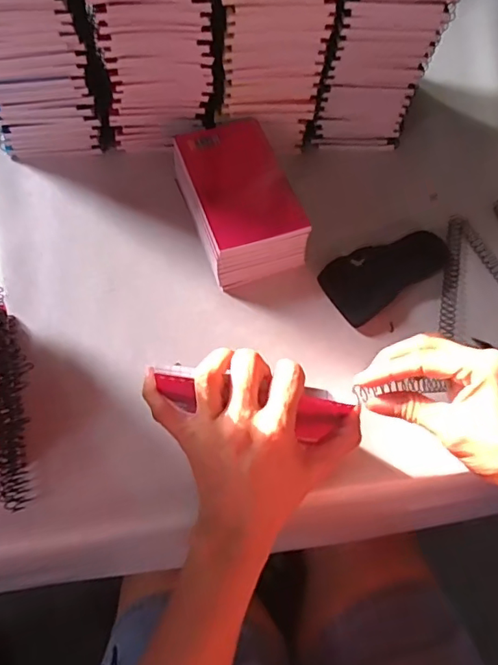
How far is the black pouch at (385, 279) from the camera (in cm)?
47.2
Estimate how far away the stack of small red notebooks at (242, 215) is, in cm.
46.8
